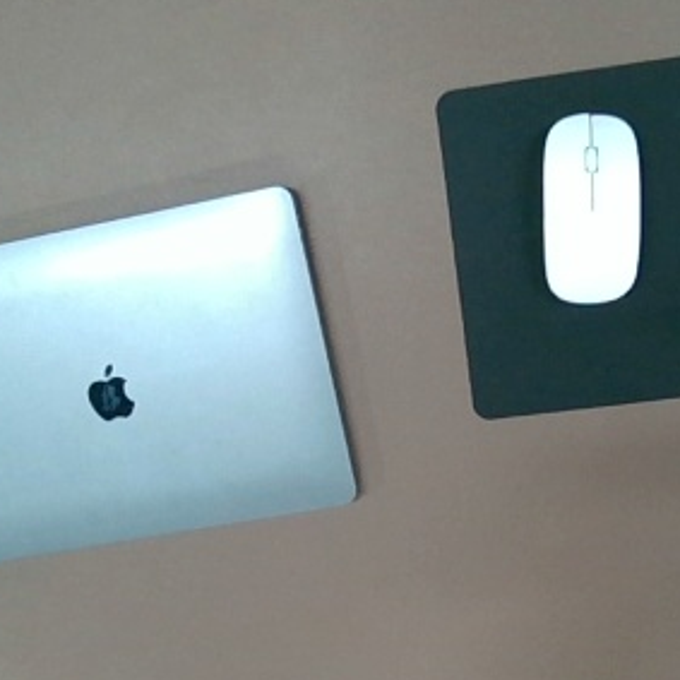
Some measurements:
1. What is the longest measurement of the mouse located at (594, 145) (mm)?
113mm
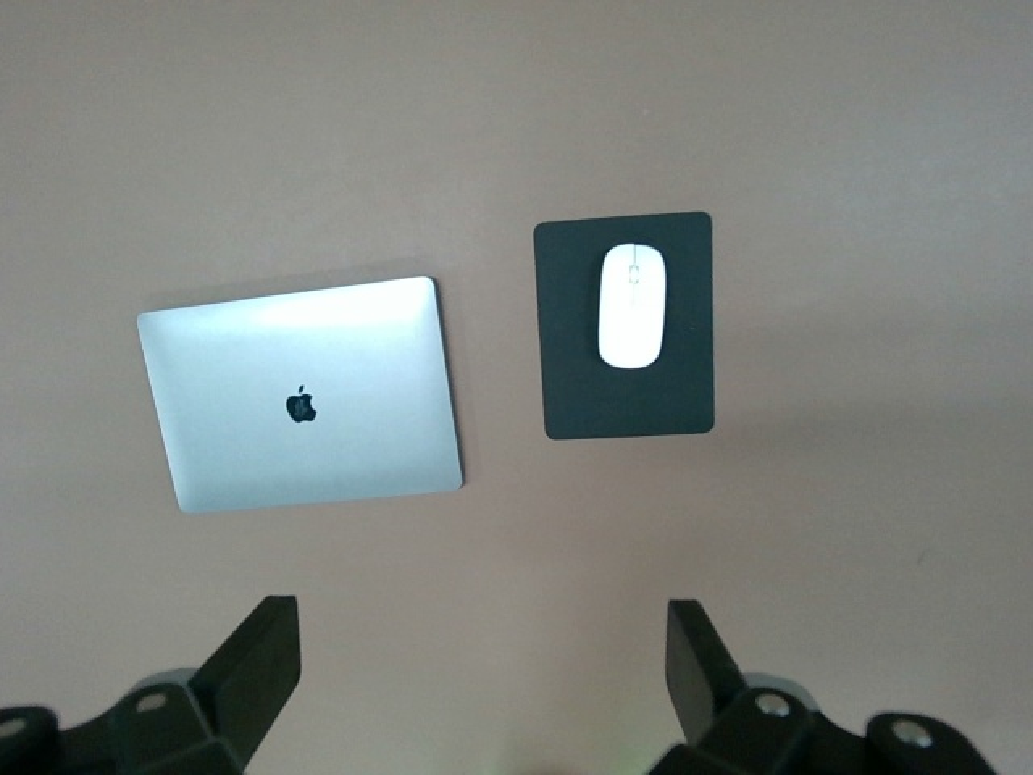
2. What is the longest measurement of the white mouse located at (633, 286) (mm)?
113mm
